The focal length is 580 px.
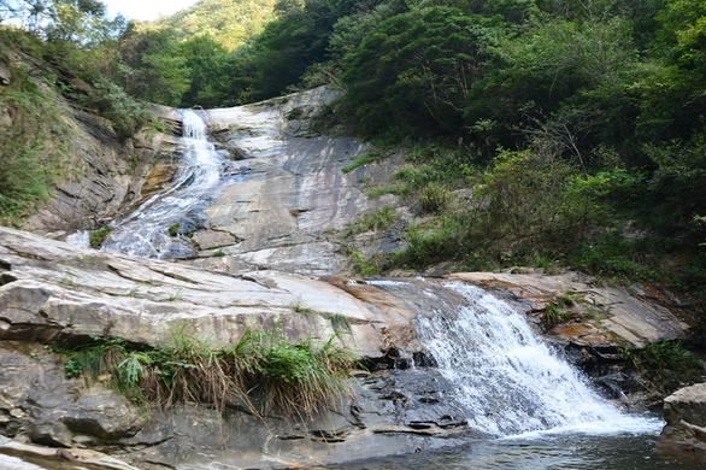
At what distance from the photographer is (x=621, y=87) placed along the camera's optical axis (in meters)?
15.3

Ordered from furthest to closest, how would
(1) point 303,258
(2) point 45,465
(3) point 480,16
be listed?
(3) point 480,16 → (1) point 303,258 → (2) point 45,465

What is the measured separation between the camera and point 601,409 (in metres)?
8.37

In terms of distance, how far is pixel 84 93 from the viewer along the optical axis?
20.0m

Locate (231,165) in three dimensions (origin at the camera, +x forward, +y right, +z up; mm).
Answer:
(21830, -4560, 2607)

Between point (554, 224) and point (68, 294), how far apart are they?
35.2 ft

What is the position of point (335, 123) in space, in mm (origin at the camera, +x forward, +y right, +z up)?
(24774, -747, 4748)

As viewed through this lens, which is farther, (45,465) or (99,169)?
(99,169)

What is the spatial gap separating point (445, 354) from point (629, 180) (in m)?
7.11

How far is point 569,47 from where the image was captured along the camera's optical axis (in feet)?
56.5

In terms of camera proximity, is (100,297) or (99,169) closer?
(100,297)

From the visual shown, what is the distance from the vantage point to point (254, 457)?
545 cm

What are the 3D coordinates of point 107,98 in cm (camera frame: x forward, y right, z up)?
(1968, -833, 465)

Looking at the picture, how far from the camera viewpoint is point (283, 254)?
51.2ft

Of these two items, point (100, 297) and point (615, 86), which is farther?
point (615, 86)

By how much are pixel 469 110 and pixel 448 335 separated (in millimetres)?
12144

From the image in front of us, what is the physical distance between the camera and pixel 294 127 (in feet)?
83.9

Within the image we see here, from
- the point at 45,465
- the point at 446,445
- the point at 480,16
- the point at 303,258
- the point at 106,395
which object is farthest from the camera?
the point at 480,16

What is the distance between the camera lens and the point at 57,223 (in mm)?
14511

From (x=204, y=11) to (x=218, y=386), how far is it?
71765mm

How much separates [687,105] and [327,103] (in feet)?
53.0

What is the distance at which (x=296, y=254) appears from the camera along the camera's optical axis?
15.7 metres

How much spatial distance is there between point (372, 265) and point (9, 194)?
8564mm
